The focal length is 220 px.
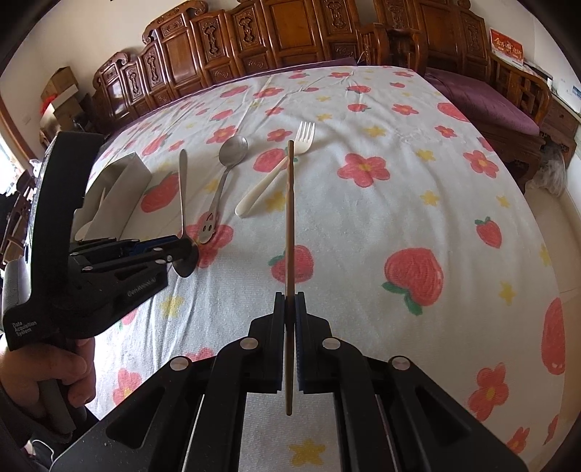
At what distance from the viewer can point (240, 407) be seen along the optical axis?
50 mm

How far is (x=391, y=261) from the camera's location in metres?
0.160

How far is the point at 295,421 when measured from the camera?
0.373ft

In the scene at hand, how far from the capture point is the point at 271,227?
7.91 inches

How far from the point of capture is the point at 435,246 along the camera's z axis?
15.6cm

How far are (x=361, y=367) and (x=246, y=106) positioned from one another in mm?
465

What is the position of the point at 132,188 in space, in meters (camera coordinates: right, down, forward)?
(-0.239, -0.086, 0.273)

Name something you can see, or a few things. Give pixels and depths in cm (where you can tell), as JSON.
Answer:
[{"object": "wooden chopstick", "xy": [289, 218], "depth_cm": 15.4}, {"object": "purple-cushioned bench", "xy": [483, 102]}]

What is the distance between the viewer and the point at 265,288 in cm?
17.1

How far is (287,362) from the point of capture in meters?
0.110

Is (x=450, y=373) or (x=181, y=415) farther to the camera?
(x=450, y=373)

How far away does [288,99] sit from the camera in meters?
0.360

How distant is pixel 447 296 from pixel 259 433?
6.57 inches

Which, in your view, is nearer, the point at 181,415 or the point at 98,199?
the point at 181,415

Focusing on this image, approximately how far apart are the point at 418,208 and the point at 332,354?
0.166m

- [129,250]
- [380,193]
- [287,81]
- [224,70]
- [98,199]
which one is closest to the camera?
[129,250]

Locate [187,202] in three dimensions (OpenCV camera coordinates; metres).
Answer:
(-0.124, -0.053, 0.251)

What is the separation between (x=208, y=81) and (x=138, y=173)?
1.171 m
